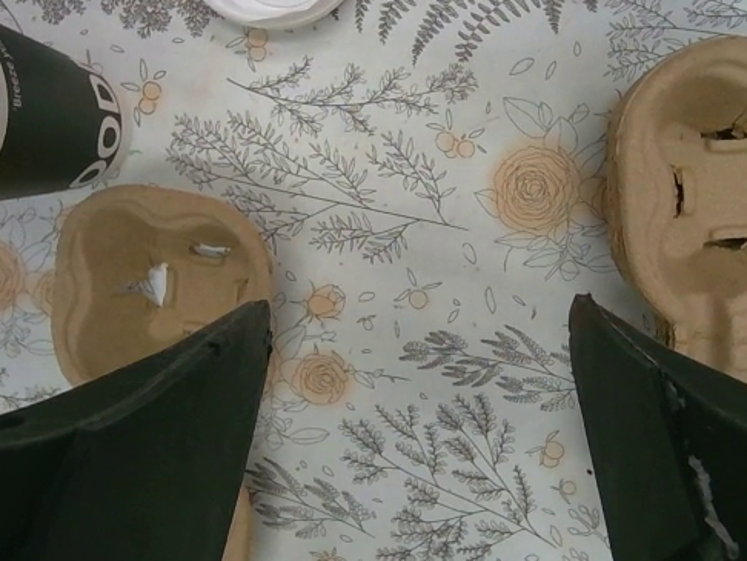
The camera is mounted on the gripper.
Turned upside down by a half turn, would the image show the brown pulp cup carrier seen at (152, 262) in its left half?
=> no
If something struck the brown pulp cup carrier on its left as seen in the photo, would the brown pulp cup carrier move toward the middle or the edge of the frame?
=> the middle
